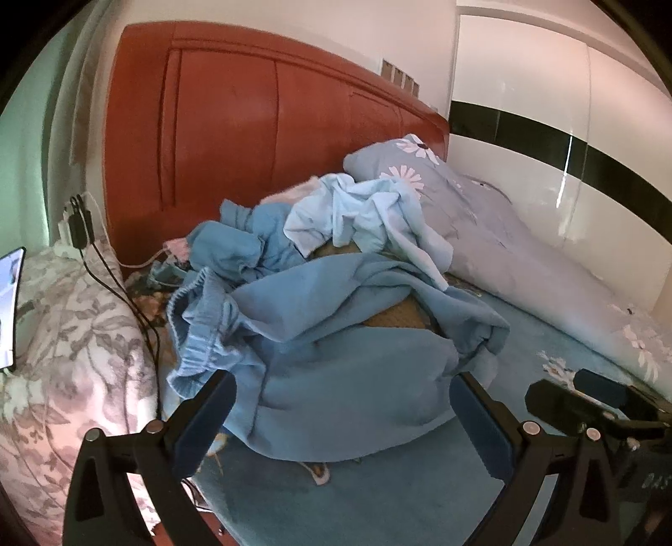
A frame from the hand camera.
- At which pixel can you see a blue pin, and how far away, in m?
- There isn't a blue pin in this view.
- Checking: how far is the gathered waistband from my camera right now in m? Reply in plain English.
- From the viewpoint of this photo, the gathered waistband is 0.198 m away.
